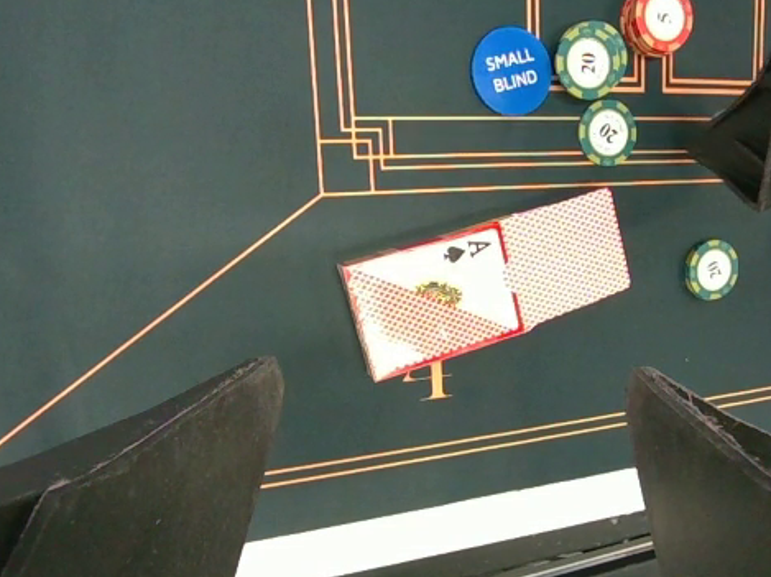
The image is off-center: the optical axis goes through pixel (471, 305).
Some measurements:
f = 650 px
(1) Along the camera's axes (x right, y down, z forward), how many m is the red-backed cards from the gripper's fingertips in x, in y, and in z? Make each value positive if it lies on that axis's positive side of the fingertips.
Solution: 0.012, -0.030, 0.209
(2) how far is the blue button disc from the camera along each axis (x right, y down, z forward)? give three numbers in m.
Solution: 0.024, -0.133, 0.365
(3) Taking the point where the gripper's fingers meet when closed as the origin, give the x, y, z location of the green chip in m along the camera axes, x right, y down, z forward.
Solution: 0.165, -0.041, 0.280
